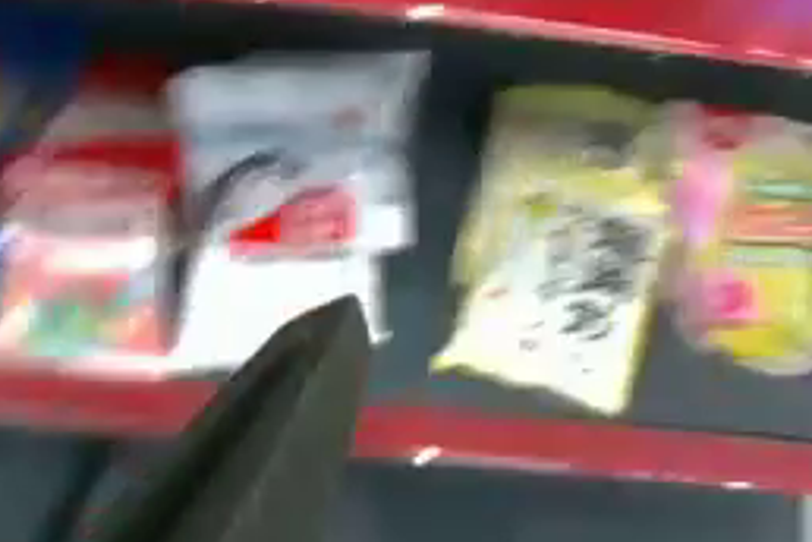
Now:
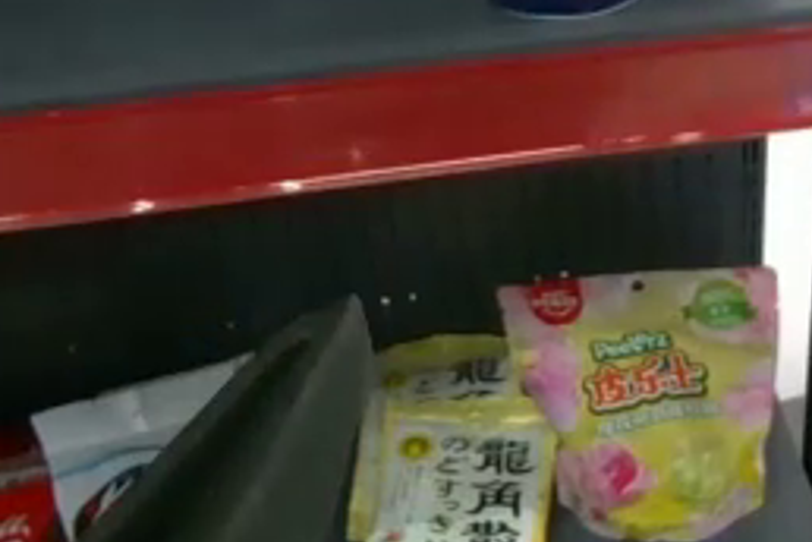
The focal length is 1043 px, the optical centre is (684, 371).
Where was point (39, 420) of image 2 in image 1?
[185, 81]
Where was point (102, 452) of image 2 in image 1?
[240, 129]
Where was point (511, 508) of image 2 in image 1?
[615, 295]
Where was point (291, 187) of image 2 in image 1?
[524, 26]
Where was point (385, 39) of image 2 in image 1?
out of view
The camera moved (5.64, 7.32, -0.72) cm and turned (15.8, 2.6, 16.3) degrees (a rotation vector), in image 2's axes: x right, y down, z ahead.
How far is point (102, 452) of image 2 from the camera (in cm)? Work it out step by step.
Match in image 1: (240, 129)
Lens distortion: small
Corrected for the turn = (240, 129) rotated by (-15.8, -2.6, -16.3) degrees = (177, 557)
Shift in y = 557 - 452 = 105 px
Pixels from centre = 557 - 371 = 186 px
Depth = (focal length * move down - pixels from centre * move ahead) / shift = (1043 * 7.32 - 186 * (-0.72)) / 105 = (7634.76 - (-133.92)) / 105 = 7768.68 / 105 = 74.0 cm
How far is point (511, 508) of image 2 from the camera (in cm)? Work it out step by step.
Match in image 1: (615, 295)
Lens distortion: small
Corrected for the turn = (615, 295) rotated by (-15.8, -2.6, -16.3) degrees = (588, 612)
Shift in y = 612 - 508 = 104 px
Pixels from centre = 612 - 371 = 241 px
Depth = (focal length * move down - pixels from centre * move ahead) / shift = (1043 * 7.32 - 241 * (-0.72)) / 104 = (7634.76 - (-173.52)) / 104 = 7808.28 / 104 = 75.1 cm
